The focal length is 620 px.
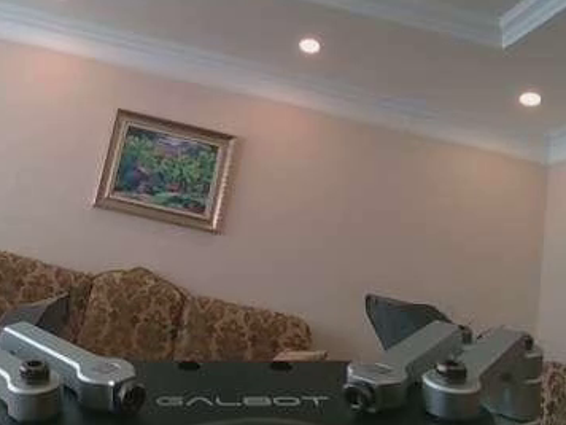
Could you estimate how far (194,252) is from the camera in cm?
386.6

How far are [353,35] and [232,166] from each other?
1.10 m

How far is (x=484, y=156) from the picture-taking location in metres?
4.47

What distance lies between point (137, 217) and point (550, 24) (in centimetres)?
247.9

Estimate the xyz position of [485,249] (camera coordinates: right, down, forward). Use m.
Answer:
(1.314, 0.232, 4.360)

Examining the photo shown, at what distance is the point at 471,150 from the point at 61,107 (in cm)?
277.0

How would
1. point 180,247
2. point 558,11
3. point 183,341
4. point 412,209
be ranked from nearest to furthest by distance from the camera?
point 558,11
point 183,341
point 180,247
point 412,209

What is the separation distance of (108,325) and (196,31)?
6.032 ft

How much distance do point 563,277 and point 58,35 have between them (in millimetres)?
3570

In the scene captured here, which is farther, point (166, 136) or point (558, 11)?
point (166, 136)

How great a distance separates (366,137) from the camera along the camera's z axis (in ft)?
14.02

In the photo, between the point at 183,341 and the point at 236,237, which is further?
the point at 236,237

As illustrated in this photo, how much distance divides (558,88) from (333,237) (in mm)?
1592

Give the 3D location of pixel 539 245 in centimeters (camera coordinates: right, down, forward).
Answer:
(169.1, 21.3, 446.5)

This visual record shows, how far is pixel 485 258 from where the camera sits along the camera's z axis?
14.259 ft

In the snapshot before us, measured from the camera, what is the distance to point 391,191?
425.7 cm

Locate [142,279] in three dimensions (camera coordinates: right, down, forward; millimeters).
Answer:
(-815, 388, 3566)

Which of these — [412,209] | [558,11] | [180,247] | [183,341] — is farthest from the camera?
[412,209]

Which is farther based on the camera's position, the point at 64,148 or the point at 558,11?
the point at 64,148

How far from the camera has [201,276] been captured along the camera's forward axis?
385.4 cm

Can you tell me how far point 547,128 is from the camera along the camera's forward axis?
4.48 metres

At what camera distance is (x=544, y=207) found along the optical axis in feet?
14.85

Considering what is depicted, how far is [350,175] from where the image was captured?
4.20m
